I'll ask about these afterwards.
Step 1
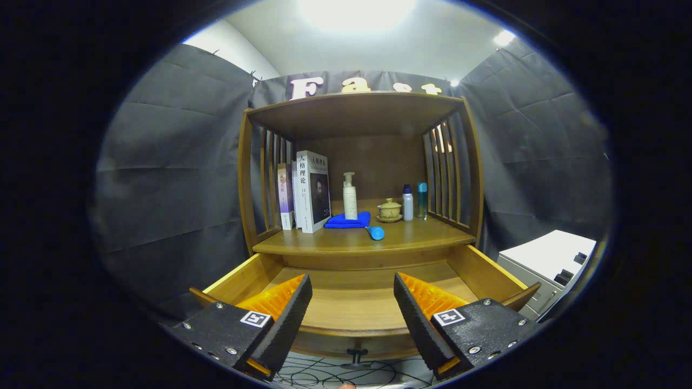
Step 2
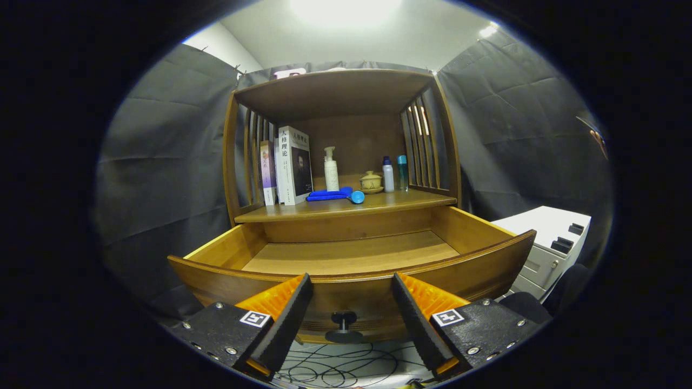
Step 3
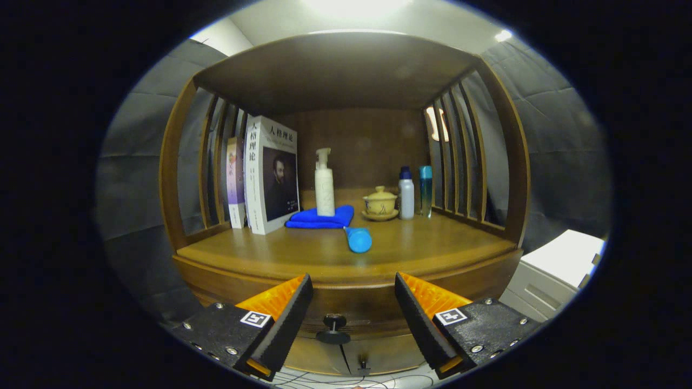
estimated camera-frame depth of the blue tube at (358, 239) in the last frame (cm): 22.2
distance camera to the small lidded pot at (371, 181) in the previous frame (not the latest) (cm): 57.4
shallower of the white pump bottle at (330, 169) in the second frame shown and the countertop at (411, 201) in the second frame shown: countertop
